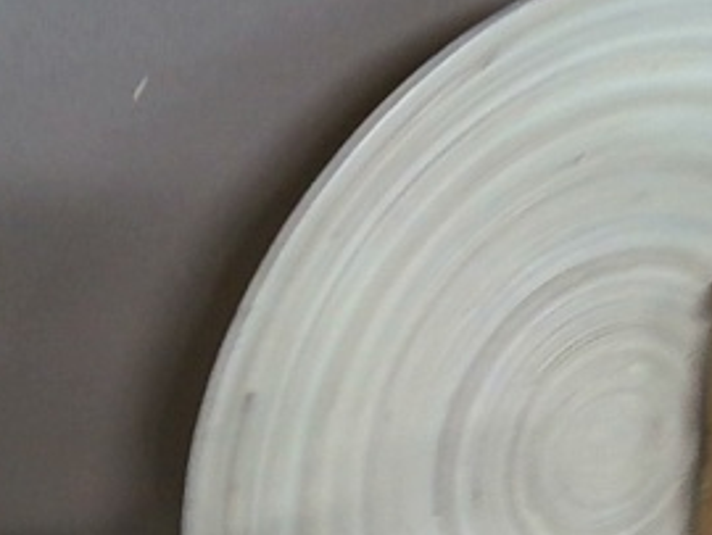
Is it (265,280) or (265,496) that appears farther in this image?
(265,496)

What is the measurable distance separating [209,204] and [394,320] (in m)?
0.058

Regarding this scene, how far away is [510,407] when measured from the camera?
1.028 feet

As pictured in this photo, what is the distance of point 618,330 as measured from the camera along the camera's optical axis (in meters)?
0.326

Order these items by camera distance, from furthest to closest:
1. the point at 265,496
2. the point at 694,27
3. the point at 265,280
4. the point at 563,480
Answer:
the point at 563,480 → the point at 694,27 → the point at 265,496 → the point at 265,280

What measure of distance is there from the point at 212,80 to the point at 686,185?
147 mm

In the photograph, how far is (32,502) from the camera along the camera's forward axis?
0.266 m

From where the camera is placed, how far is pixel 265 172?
10.96 inches

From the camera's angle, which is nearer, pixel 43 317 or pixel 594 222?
pixel 43 317

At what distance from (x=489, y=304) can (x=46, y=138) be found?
13.1 centimetres

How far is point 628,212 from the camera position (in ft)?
1.026

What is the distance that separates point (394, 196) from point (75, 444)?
10.7 cm

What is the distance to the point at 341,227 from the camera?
0.826ft

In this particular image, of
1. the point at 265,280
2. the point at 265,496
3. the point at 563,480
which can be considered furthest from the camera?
the point at 563,480

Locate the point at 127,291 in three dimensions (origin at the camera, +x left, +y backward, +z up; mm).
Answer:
(61, -267, -6)

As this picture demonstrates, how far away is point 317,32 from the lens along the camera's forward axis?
277 mm

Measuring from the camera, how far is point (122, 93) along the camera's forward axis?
0.257m

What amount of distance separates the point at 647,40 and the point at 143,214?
14.2 centimetres

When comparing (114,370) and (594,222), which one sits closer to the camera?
(114,370)

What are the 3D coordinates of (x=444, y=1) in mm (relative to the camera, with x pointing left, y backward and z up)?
(-23, -292, 73)

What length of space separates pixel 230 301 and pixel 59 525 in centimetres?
7.8

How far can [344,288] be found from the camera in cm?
26.1

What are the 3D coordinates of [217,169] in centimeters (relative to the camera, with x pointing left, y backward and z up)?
(3.7, -27.2, 2.6)
